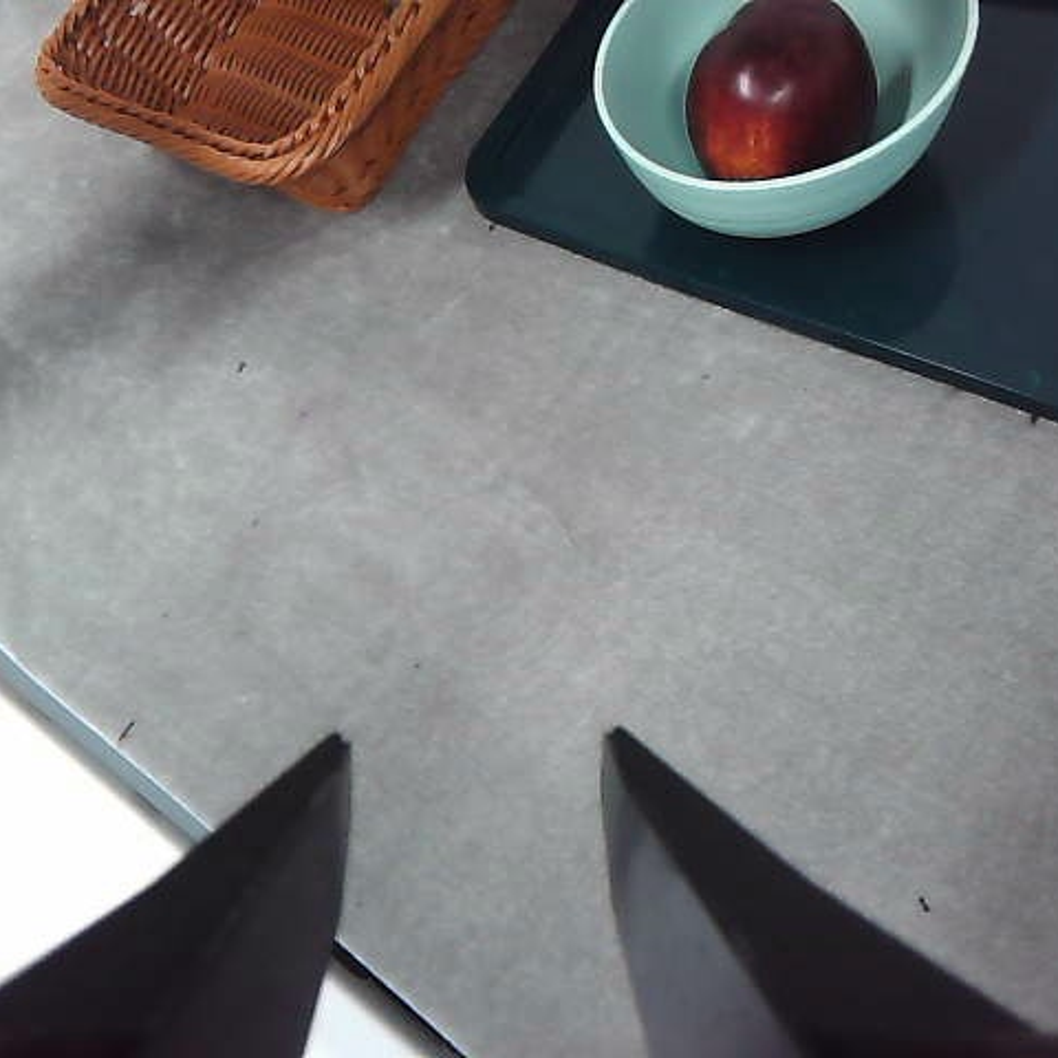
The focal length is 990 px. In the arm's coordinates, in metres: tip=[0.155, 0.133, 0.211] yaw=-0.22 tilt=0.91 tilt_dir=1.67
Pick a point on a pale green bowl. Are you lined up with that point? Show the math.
Pale green bowl: at (918, 38)
Where the gripper would land if lowered vertically: (721, 927)
Gap right in the image ≈ 0.101 m
Gap up in the image ≈ 0.268 m
Image right, in the arm's axes = (cos(yaw), sin(yaw)) = (cos(-0.22), sin(-0.22)) = (0.976, -0.218)
Image up, in the arm's axes = (-sin(yaw), cos(yaw)) = (0.218, 0.976)
Move = gap right × image right + gap up × image up = 0.101 × (0.976, -0.218) + 0.268 × (0.218, 0.976) = (0.157, 0.240) m
Target = tip + move = (0.155, 0.133) + (0.157, 0.240) = (0.312, 0.373) m
Distance to move = √(0.157² + 0.240²) = 0.287 m
Lined up (within 0.02 m)? 0.287 ≥ 0.02, so no
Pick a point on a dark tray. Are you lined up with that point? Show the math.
Dark tray: at (999, 276)
Where the gripper would land if lowered vertically: (721, 927)
Gap right in the image ≈ 0.111 m
Gap up in the image ≈ 0.194 m
Image right, in the arm's axes = (cos(yaw), sin(yaw)) = (cos(-0.22), sin(-0.22)) = (0.976, -0.218)
Image up, in the arm's axes = (-sin(yaw), cos(yaw)) = (0.218, 0.976)
Move = gap right × image right + gap up × image up = 0.111 × (0.976, -0.218) + 0.194 × (0.218, 0.976) = (0.151, 0.165) m
Target = tip + move = (0.155, 0.133) + (0.151, 0.165) = (0.306, 0.298) m
Distance to move = √(0.151² + 0.165²) = 0.224 m
Lined up (within 0.02 m)? 0.224 ≥ 0.02, so no
